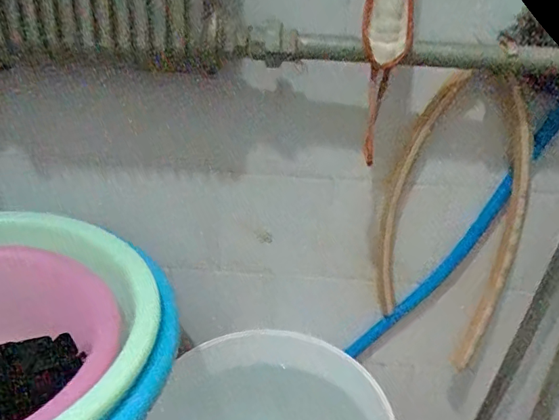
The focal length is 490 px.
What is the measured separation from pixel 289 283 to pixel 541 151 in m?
0.363

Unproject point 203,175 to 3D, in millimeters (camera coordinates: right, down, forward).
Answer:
(-93, -43, 595)

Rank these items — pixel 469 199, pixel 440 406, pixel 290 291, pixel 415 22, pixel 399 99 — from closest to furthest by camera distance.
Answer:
pixel 415 22 < pixel 399 99 < pixel 469 199 < pixel 290 291 < pixel 440 406

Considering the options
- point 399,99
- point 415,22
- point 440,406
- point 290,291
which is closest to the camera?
point 415,22

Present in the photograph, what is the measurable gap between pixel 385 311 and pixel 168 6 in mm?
495

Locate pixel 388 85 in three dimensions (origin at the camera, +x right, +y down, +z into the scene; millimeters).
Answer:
(116, -133, 518)

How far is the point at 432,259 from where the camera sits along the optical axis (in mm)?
663

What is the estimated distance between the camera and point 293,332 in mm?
707

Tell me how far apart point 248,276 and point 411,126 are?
299mm

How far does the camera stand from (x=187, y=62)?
53.1cm

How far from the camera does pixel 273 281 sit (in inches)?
27.04

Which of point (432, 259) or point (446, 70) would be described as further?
point (432, 259)

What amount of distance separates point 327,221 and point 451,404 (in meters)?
0.374

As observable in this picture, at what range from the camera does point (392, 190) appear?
619 millimetres

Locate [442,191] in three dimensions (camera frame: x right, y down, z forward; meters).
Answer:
(0.208, -0.024, 0.620)

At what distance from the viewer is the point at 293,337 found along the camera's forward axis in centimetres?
70.9

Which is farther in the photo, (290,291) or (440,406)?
(440,406)

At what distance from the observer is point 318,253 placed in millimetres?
675

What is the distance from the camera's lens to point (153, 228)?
0.659m

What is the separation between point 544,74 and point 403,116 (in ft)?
0.517

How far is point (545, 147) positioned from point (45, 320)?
62.6 centimetres

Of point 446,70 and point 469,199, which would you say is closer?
point 446,70

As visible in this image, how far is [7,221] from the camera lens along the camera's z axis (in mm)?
540
